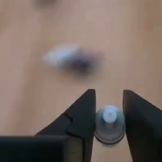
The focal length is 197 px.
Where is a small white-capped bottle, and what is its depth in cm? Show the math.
Pixel: (109, 126)
Edge pixels: (110, 105), (110, 144)
Apparent span = 144 − 105 = 39 px
Physical span ≈ 1.8 cm
Distance from the camera = focal length × physical span / apparent span = 197 × 1.8 / 39 = 9.1 cm
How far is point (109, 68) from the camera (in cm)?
19.0
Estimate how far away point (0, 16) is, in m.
0.239
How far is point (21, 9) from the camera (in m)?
0.244
